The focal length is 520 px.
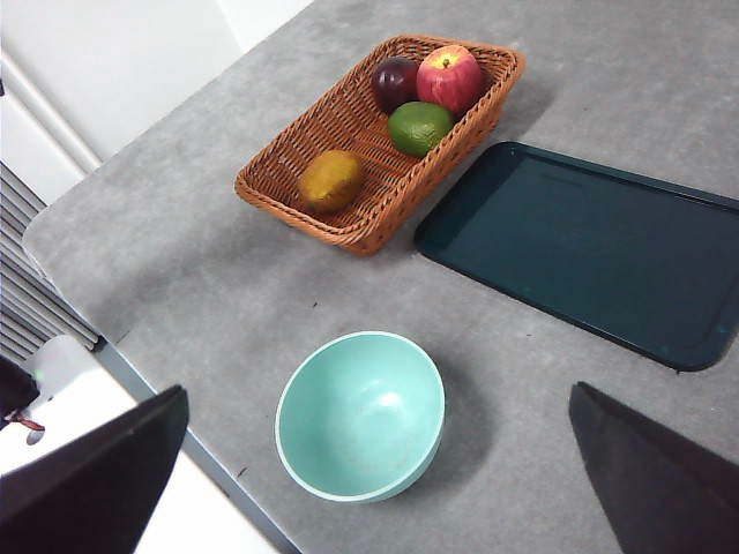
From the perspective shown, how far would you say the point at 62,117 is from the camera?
1.36 metres

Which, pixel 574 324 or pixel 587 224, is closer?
pixel 574 324

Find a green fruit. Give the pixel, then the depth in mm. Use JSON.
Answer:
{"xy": [418, 125], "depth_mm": 524}

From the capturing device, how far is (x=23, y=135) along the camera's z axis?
132.1 centimetres

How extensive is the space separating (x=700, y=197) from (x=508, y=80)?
204 mm

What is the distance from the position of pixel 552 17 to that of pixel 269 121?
0.39 meters

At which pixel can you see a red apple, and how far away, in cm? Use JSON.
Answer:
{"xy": [449, 75], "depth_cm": 52.8}

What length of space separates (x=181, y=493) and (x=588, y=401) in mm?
389

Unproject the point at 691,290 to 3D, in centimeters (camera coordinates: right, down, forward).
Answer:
(23.4, 1.1, 39.2)

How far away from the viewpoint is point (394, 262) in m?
0.50

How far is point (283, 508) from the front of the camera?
0.38 m

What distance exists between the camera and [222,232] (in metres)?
0.59

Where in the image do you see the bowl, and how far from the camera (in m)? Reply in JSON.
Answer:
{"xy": [360, 416], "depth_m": 0.399}

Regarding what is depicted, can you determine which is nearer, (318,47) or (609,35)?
(609,35)

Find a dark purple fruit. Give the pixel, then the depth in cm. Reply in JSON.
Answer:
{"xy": [395, 81], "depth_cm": 56.3}

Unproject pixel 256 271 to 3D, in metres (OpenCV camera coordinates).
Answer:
(-0.126, -0.004, 0.540)

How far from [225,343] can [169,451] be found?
0.39m

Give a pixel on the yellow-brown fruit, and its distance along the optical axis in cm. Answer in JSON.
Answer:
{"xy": [330, 179], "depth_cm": 51.5}

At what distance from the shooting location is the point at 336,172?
20.33 inches

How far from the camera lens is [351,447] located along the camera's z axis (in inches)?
15.15

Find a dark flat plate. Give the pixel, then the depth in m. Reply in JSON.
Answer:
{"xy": [589, 248], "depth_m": 0.440}

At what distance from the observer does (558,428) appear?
362mm

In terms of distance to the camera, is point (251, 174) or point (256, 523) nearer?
point (256, 523)
